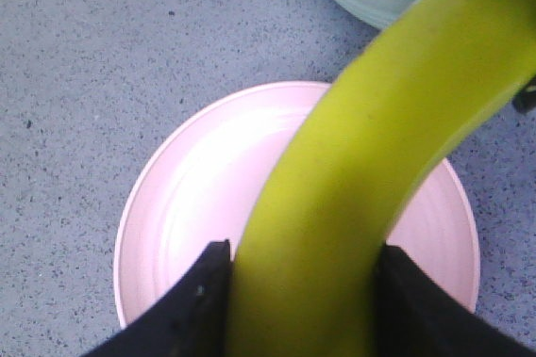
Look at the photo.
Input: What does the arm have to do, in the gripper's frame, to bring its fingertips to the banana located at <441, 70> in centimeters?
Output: right by 3.2, up by 5.6, forward by 0.8
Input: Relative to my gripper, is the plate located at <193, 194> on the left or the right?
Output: left
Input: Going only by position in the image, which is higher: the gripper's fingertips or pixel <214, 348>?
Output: the gripper's fingertips
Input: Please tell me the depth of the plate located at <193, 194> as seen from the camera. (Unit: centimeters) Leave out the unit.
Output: 28.5
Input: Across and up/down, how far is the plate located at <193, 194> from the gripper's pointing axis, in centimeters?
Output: left by 6.4, down by 4.3
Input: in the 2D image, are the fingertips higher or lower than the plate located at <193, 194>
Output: lower
